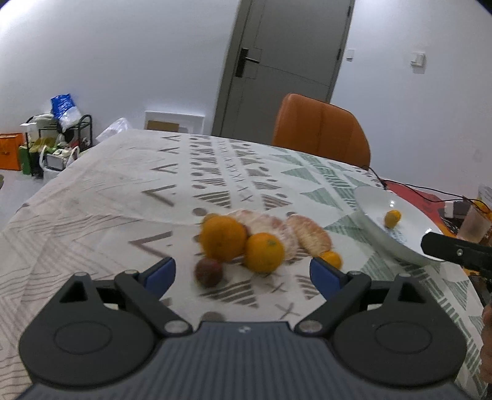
* **the dark brown round fruit seen at (x=209, y=272) real width:** 24 millimeters.
* **the white shallow plate distance from lens:** 233 millimeters.
* **the dull brownish-yellow round fruit seen at (x=223, y=236) range from camera:** 199 millimeters.
